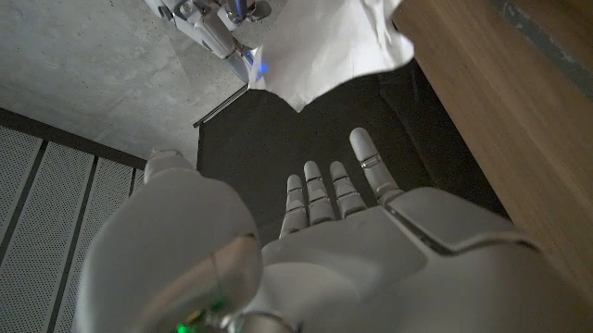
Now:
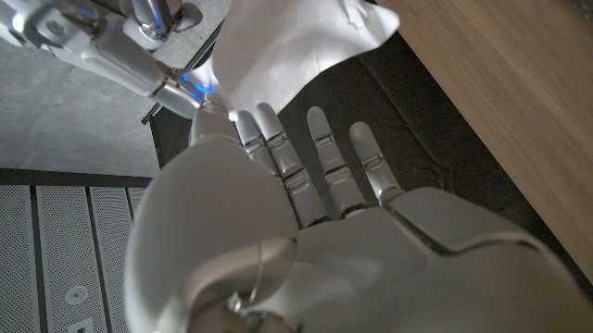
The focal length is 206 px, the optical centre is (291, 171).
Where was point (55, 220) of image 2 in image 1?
[102, 189]
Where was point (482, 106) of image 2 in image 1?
[512, 184]
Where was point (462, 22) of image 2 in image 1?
[495, 100]
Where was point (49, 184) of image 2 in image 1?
[108, 158]
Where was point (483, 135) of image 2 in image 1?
[512, 214]
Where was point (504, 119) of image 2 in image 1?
[534, 203]
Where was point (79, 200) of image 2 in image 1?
[125, 178]
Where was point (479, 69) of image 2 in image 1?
[510, 147]
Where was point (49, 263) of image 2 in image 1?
[87, 224]
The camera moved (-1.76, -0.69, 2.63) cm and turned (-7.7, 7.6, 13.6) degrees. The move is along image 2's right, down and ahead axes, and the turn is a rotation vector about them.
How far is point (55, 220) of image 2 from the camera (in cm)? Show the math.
In image 1: (102, 189)
Lens distortion: small
Without the rotation = (102, 189) rotated by (7.7, -7.6, -13.6) degrees = (57, 215)
Parallax in y = 215 - 220 = -5 px, too small to triangulate
Estimated depth ≈ 104.6 cm
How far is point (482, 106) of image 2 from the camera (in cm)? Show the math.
In image 1: (512, 184)
Lens distortion: small
Without the rotation = (512, 184) rotated by (7.7, -7.6, -13.6) degrees = (458, 113)
Parallax in x = 458 - 482 = -24 px
Pixels from centre = 458 - 291 = 167 px
Depth = (focal length * move right - pixels from centre * move ahead) / parallax = (206 * (-1.76) - 167 * 2.63) / (-24) = (-362.56 - 439.21) / (-24) = -801.77 / (-24) = 33.4 cm
